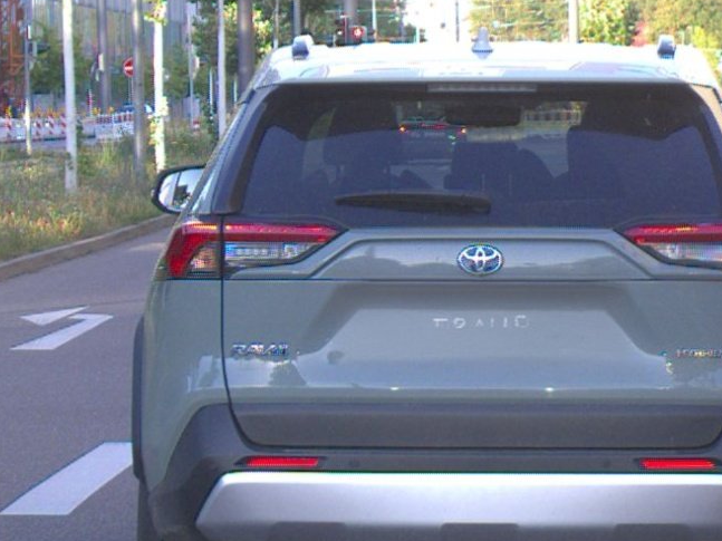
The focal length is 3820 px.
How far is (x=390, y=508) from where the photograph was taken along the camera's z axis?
350 inches

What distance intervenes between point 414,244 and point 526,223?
0.71 metres

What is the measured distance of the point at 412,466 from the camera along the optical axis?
29.3 feet

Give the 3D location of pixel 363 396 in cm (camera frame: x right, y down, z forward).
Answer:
(0, 29, 892)

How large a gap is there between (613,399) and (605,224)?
1.01 metres

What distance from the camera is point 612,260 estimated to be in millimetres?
8927

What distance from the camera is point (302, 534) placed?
8.90 metres

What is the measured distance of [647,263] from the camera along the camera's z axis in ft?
29.3

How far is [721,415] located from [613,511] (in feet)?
1.10

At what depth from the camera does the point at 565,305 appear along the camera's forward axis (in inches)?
349

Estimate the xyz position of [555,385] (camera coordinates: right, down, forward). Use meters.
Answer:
(0.45, 0.27, 8.92)

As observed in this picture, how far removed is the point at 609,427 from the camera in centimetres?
893

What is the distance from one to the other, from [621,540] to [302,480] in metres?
0.75

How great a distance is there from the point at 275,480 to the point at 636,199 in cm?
131

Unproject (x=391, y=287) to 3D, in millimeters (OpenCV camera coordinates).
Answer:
(71, 40, 8935)

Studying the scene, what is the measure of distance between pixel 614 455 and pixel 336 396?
662 millimetres

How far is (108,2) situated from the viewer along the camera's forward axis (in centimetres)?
4722

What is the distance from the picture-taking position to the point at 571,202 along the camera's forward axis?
1049 centimetres
